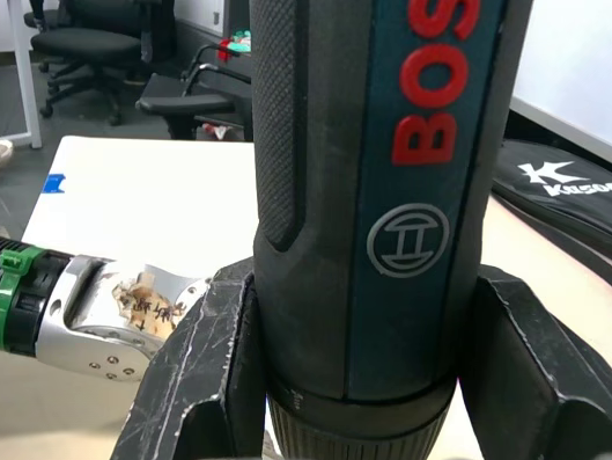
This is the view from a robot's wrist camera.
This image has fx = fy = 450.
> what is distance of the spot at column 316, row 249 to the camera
Depth: 0.063 m.
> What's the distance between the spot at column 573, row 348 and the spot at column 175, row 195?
I get 0.478 m.
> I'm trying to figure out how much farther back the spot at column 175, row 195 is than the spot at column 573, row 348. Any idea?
By about 0.441 m.
